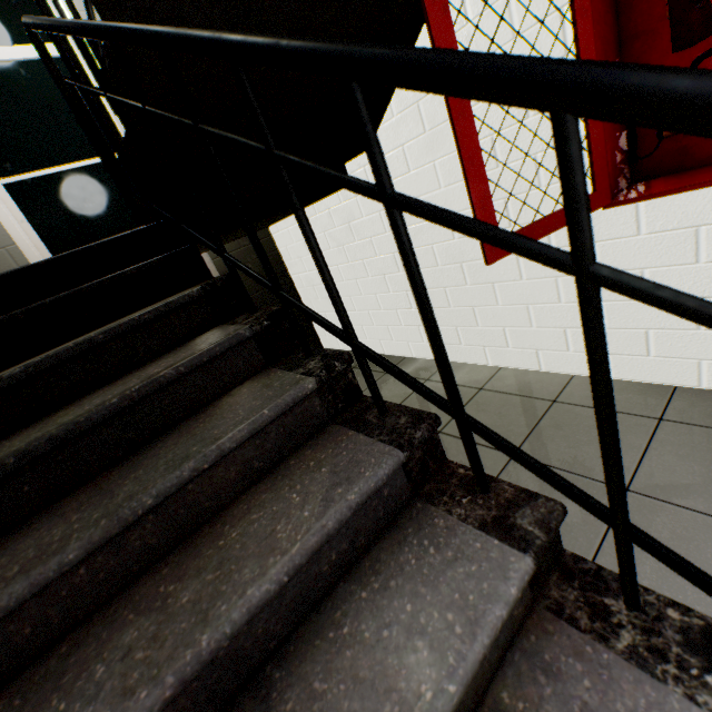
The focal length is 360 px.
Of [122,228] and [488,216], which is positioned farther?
[122,228]

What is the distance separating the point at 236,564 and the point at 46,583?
38 centimetres

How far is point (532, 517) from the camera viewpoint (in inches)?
31.7

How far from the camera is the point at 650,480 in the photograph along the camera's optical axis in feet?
4.95

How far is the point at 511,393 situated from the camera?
2373 mm

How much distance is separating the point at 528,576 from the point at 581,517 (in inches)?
38.5

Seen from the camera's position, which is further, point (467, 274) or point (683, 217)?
point (467, 274)

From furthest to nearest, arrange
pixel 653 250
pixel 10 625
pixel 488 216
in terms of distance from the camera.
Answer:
pixel 653 250, pixel 488 216, pixel 10 625

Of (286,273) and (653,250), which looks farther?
(286,273)

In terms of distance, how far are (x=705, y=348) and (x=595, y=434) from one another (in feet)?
2.13

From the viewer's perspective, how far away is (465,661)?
62 centimetres

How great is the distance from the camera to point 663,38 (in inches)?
51.9

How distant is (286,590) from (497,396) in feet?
6.51

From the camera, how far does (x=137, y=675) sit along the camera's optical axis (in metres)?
0.63

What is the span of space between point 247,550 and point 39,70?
4298mm

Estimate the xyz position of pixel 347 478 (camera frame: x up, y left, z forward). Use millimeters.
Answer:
(-306, 21, 886)

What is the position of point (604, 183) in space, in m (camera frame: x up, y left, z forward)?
(0.68, -0.98, 1.40)

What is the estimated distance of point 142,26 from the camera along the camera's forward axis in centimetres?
93

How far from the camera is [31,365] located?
114cm

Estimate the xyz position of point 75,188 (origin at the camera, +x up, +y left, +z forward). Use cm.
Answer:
(149, 250, 317)

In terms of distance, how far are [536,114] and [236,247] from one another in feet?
10.1

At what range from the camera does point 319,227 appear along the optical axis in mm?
3406

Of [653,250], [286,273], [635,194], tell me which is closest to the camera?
[635,194]
